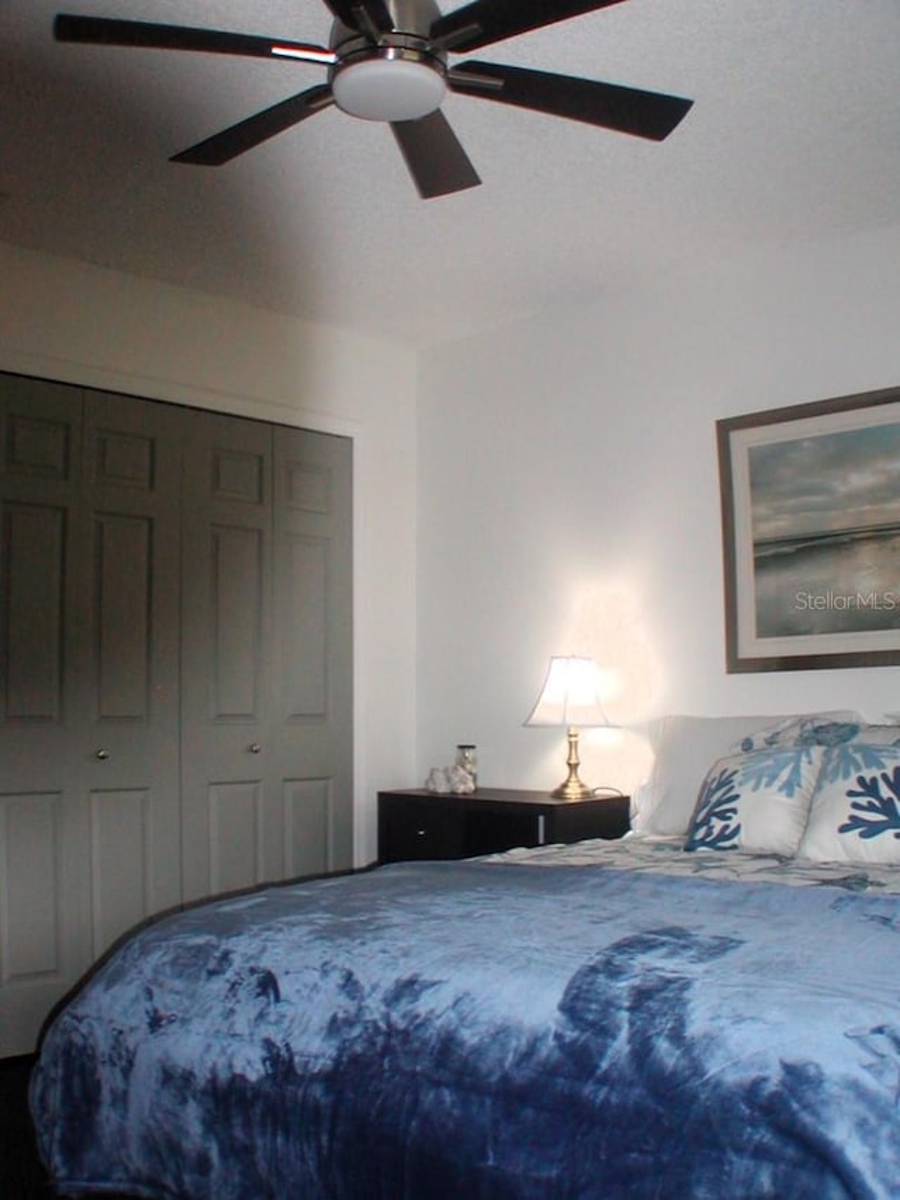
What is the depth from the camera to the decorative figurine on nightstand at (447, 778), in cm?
450.4
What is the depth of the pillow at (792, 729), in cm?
350.2
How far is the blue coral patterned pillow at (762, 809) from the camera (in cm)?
316.8
